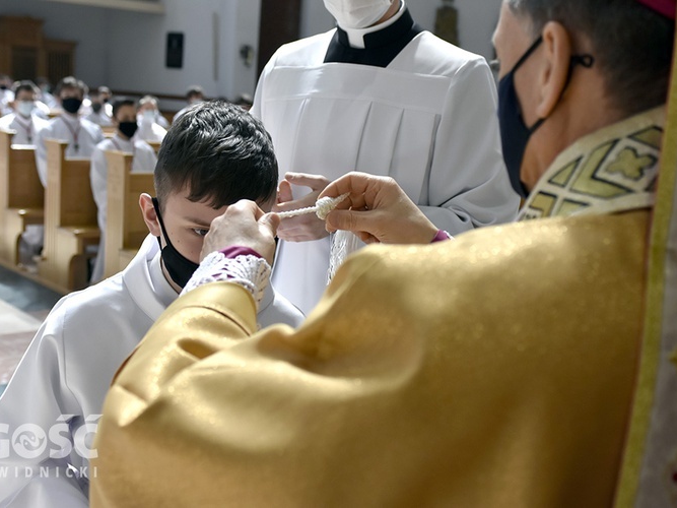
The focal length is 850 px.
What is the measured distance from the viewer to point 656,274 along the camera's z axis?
870 mm

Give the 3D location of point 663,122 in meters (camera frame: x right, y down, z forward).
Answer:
(0.36, -0.14, 0.94)

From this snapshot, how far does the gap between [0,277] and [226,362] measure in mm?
6912

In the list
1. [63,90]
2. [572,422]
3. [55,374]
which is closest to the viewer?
[572,422]

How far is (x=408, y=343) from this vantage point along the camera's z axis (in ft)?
2.89

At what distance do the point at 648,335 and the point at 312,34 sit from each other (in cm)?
1548

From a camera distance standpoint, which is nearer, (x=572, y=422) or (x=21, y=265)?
(x=572, y=422)

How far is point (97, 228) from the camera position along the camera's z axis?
721 cm

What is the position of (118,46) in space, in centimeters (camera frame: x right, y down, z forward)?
(-527, -496, 2018)

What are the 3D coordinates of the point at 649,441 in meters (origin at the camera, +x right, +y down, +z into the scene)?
(0.31, 0.19, 0.84)

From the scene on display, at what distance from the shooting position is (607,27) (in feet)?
3.15

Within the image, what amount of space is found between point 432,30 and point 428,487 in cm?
1510

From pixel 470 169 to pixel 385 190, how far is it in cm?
72

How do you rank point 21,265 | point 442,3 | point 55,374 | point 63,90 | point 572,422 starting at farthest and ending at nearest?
point 442,3 > point 63,90 > point 21,265 > point 55,374 > point 572,422

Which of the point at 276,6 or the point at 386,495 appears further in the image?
the point at 276,6

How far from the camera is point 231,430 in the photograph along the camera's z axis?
2.97 ft

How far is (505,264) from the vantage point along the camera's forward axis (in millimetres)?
905

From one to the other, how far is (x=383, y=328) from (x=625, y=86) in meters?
0.39

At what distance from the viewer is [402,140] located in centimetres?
259

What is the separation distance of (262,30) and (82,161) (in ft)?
31.7

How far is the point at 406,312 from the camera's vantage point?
35.0 inches

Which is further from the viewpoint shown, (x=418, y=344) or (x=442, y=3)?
(x=442, y=3)

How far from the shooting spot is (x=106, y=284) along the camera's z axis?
205 cm
